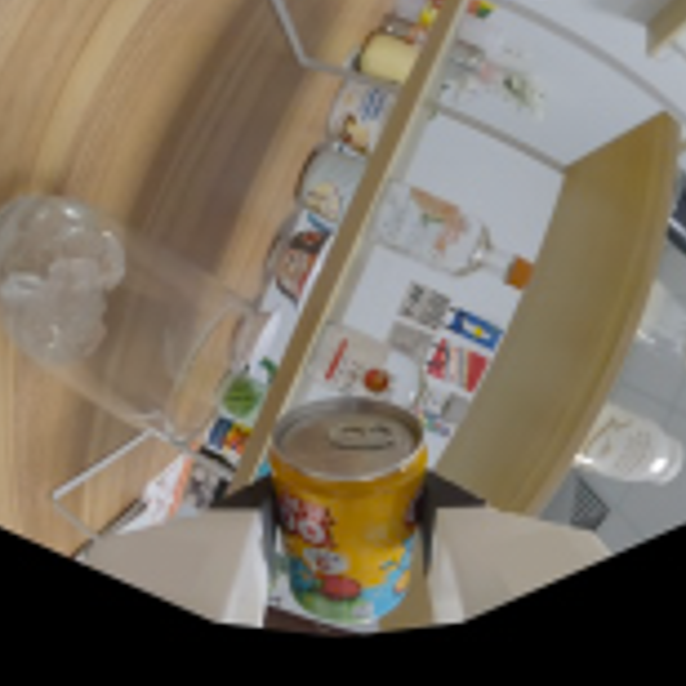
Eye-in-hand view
Input: whether the wooden table at 42,77 is farther from the viewer than the spot at 438,238
Answer yes or no.
Output: No
Input: Judging from the image, how far is the wooden table at 42,77 from the spot at 55,438 in centimetres? Number only.
Output: 26.2
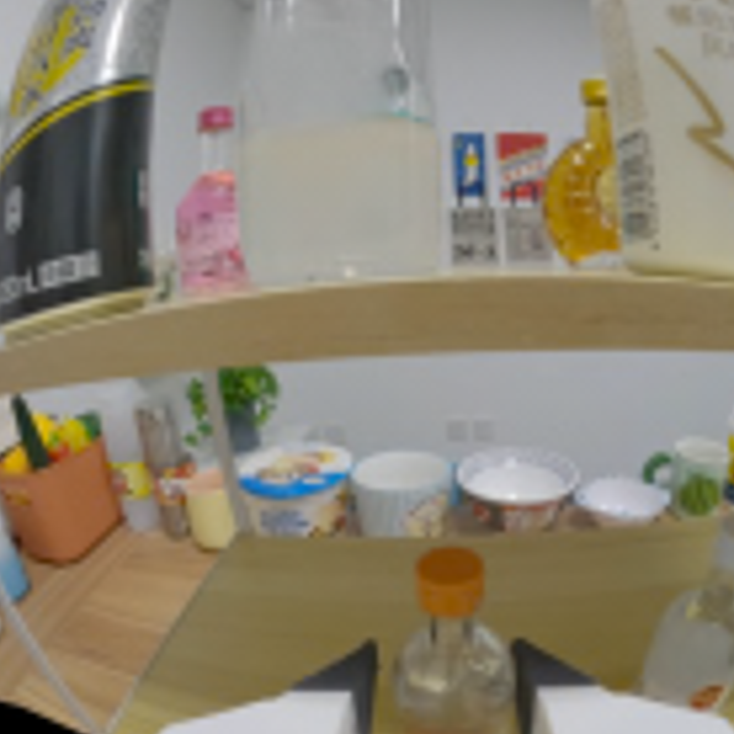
Input: whether the wooden counter at 263,598 is farther from the viewer than the spot at 295,497
Answer yes or no.
Output: No
Input: Judging from the image, how far is the shelf at 476,321 from the spot at 635,295 in centimetres? Number only.
Output: 2.4
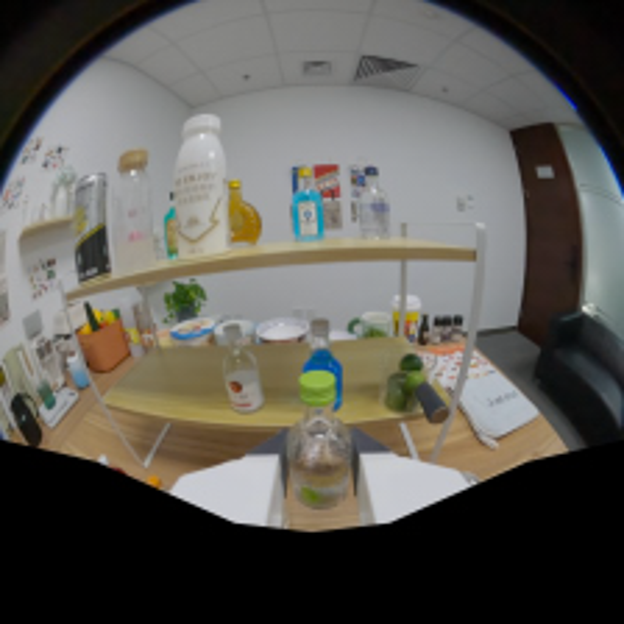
Input: whether the spot at 483,449 is farther from the viewer than the blue bottle at 324,363
Answer yes or no.
Output: Yes
Input: Judging from the image, how far is the top shelf at 349,254 from the spot at 466,408 in centimetres? Number only.
Output: 41.5
